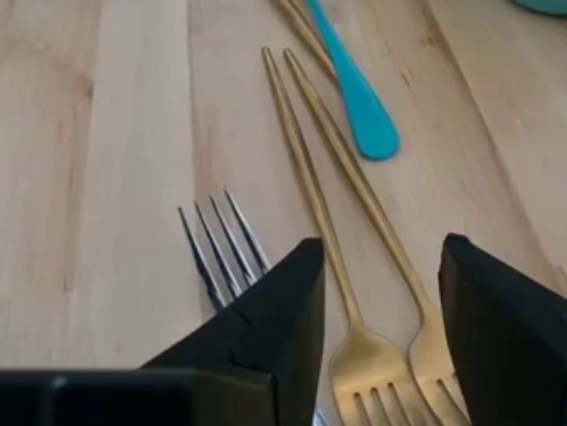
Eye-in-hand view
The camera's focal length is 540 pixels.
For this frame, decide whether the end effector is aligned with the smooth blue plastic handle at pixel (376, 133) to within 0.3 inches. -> No
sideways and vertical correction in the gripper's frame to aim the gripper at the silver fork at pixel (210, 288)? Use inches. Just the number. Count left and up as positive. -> [2.3, -2.3]
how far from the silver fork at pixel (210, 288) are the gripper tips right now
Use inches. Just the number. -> 4.5
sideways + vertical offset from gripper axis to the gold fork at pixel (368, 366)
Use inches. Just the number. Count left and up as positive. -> [0.0, -3.0]
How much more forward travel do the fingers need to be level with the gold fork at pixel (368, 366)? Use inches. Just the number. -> 2.1
